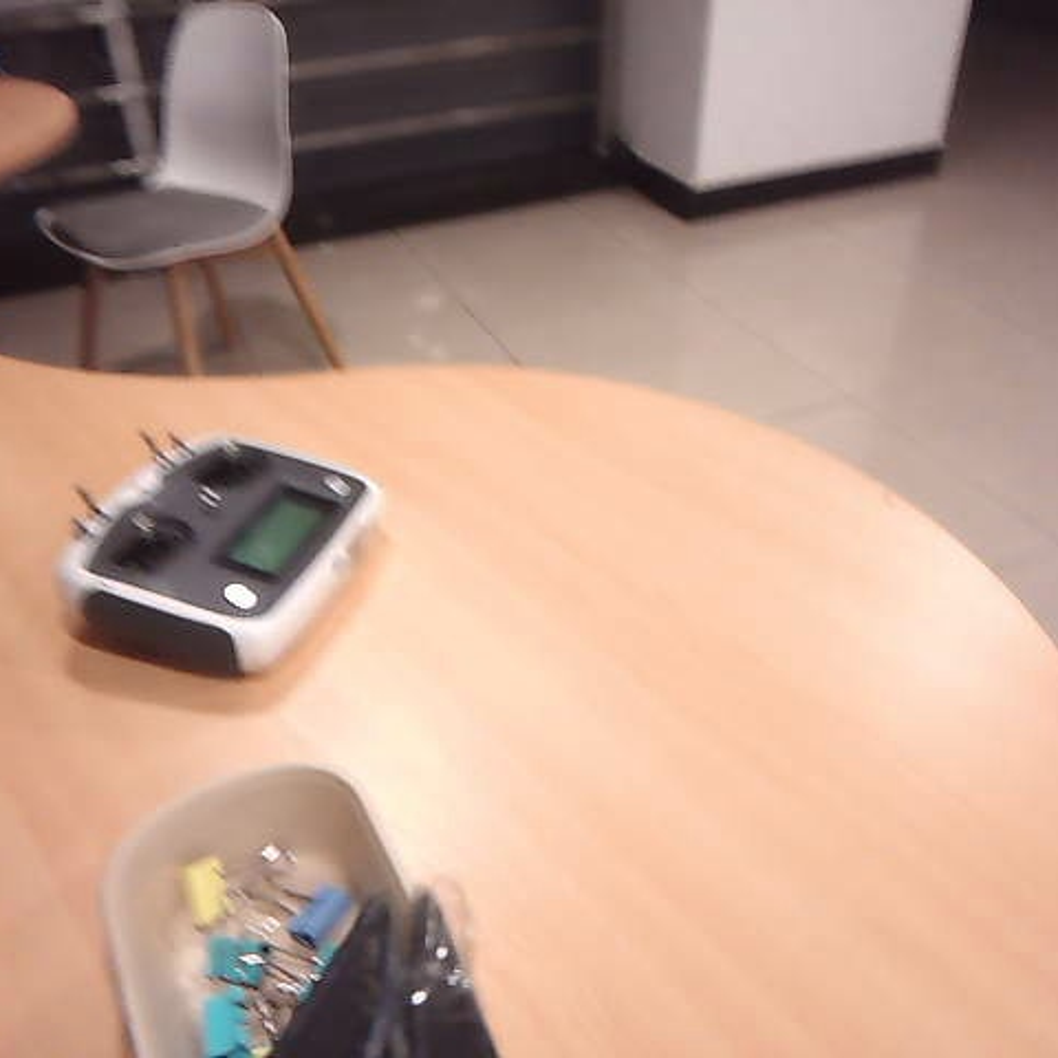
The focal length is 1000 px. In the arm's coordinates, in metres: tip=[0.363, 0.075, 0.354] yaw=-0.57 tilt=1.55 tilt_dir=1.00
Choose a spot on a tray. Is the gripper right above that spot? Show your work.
Tray: pixel (146, 884)
Spot straight below the gripper: below the picture
Offset right in the picture ~ -0.167 m
Offset up in the picture ~ 0.218 m
Picture right, in the arm's axes = (cos(yaw), sin(yaw)) = (cos(-0.57), sin(-0.57)) = (0.842, -0.540)
Picture up, in the arm's axes = (-sin(yaw), cos(yaw)) = (0.540, 0.842)
Move = offset right * picture right + offset up * picture up = -0.167 * (0.842, -0.540) + 0.218 * (0.540, 0.842) = (-0.023, 0.274) m
New position = tip + move = (0.363, 0.075) + (-0.023, 0.274) = (0.340, 0.349) m
Length of the move = sqrt((-0.023)**2 + 0.274**2) = 0.275 m
Lined up (within 0.02 m)? 0.275 >= 0.02, so no
